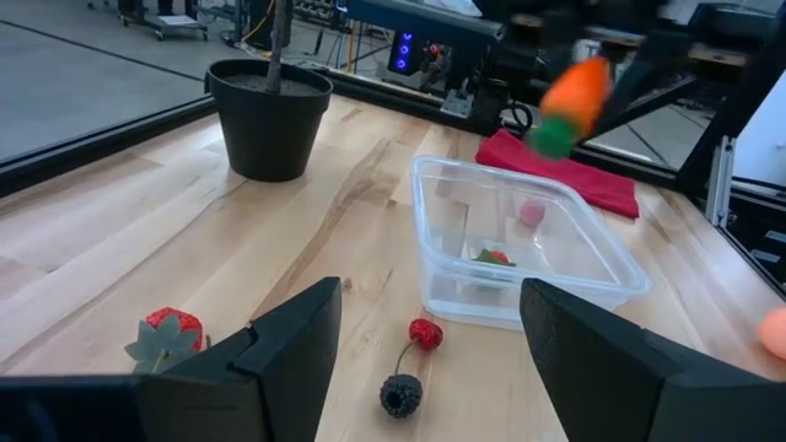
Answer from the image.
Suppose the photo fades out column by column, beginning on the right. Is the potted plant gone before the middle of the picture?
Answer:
no
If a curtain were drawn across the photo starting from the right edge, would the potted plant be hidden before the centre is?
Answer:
no
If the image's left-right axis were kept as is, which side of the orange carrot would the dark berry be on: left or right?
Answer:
left
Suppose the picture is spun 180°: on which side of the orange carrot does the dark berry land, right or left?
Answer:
right
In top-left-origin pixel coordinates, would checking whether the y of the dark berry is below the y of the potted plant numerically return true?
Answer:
no
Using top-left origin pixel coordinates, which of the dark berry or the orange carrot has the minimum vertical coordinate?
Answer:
the orange carrot
